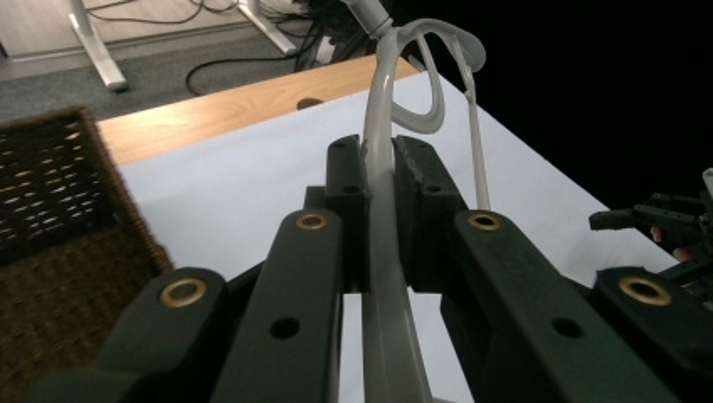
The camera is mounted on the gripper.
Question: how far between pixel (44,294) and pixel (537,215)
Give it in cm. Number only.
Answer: 53.0

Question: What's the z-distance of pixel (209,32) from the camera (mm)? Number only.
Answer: 1745

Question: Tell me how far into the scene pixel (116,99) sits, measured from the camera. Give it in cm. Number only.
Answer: 132.0

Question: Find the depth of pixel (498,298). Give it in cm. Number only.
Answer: 6.1

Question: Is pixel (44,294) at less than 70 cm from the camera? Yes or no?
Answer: yes

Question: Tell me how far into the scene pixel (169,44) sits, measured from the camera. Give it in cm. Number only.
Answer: 160.8

